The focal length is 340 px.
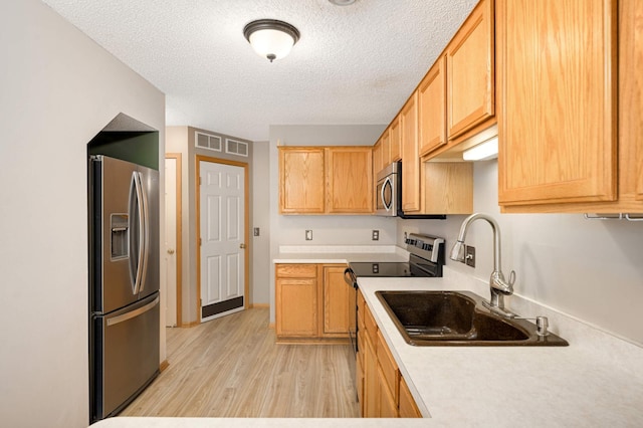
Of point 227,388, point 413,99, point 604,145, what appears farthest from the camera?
point 227,388

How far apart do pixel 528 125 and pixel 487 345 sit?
2.55ft

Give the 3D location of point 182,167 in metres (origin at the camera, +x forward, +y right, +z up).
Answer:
(4.16, -1.73, 0.58)

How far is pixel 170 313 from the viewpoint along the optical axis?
4.21m

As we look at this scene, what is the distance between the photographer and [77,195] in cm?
202

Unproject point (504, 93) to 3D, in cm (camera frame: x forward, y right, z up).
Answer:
(110, 60, 39)

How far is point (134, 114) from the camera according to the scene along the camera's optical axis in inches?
103

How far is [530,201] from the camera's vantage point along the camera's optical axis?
3.18 ft

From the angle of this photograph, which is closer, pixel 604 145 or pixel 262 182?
pixel 604 145

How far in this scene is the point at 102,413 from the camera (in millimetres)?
2176

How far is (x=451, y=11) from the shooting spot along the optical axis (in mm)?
1843

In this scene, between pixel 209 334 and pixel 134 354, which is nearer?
pixel 134 354

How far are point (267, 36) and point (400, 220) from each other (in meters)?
2.64

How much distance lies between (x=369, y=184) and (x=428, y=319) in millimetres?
2162

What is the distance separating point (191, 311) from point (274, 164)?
2138mm

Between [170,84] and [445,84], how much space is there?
232 cm

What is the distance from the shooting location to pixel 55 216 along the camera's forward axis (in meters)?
1.82

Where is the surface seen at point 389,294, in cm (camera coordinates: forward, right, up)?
(199, 40, -48)

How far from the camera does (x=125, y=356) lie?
7.81 ft

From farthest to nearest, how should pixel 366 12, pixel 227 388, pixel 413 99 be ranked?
pixel 227 388 → pixel 413 99 → pixel 366 12

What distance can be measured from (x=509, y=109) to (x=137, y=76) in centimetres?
270

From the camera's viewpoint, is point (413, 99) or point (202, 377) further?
point (202, 377)

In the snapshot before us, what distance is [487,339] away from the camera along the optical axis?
156cm
